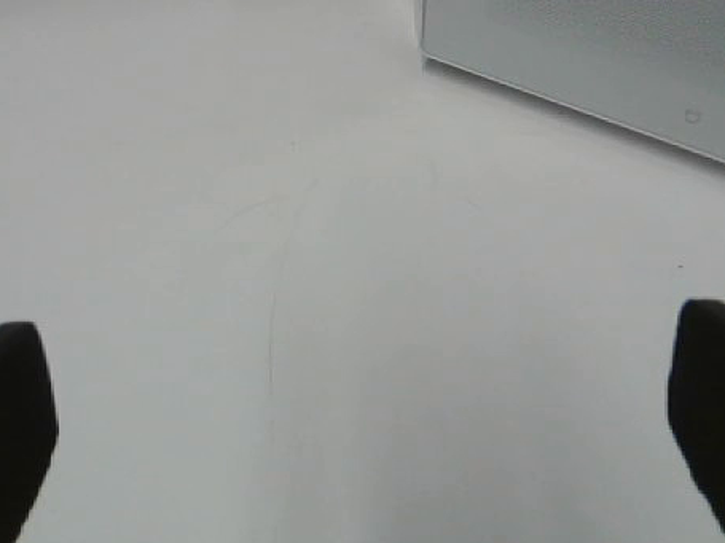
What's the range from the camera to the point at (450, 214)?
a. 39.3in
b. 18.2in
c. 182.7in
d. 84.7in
b. 18.2in
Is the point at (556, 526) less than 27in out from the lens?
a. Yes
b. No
a. Yes
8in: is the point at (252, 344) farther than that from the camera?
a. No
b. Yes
b. Yes
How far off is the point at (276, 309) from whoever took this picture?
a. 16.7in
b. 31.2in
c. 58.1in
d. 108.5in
a. 16.7in
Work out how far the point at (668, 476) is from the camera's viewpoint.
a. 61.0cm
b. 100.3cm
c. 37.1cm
c. 37.1cm
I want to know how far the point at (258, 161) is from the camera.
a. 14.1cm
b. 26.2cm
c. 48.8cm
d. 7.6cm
c. 48.8cm
